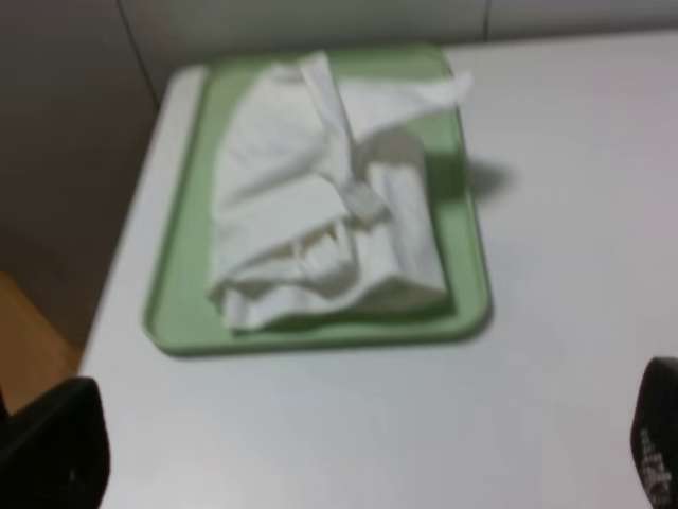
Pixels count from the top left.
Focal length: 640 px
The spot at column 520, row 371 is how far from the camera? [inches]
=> 17.1
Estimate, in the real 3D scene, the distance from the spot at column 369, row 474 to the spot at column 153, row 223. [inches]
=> 11.3
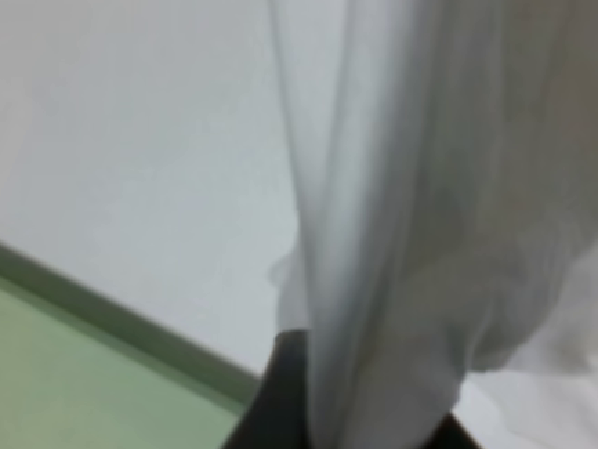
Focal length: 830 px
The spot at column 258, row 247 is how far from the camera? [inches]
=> 9.6
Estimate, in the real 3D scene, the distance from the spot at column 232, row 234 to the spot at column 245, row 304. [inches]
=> 0.8
